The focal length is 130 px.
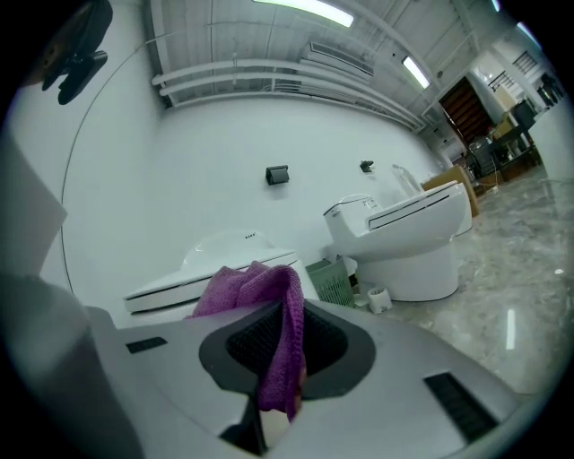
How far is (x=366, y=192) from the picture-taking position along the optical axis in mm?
1355

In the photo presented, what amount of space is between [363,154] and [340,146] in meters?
0.376

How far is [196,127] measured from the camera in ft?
3.565

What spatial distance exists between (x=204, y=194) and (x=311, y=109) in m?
1.911

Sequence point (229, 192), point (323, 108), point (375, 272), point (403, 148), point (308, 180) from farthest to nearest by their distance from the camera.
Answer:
point (403, 148) > point (323, 108) > point (308, 180) > point (229, 192) > point (375, 272)

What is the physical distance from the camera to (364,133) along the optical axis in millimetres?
1759

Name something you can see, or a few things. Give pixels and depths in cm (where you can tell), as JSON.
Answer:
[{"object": "toilet", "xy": [207, 264]}, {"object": "cloth", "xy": [290, 327]}, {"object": "green basket", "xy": [330, 283], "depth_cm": 65.5}]

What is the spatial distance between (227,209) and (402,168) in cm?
195.8

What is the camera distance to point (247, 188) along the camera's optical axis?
3.395ft

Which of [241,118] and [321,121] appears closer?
[241,118]

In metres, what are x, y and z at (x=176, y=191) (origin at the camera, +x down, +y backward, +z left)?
(-0.316, -0.891, 0.925)

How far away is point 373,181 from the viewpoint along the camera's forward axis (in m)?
1.445

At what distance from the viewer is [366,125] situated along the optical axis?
189.2 centimetres

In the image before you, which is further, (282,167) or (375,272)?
(282,167)

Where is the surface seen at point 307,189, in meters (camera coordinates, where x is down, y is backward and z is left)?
(-0.360, -1.164, -0.152)

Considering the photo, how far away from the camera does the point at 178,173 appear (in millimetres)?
929

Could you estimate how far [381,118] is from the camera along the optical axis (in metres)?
2.281

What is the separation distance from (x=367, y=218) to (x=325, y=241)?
0.477m
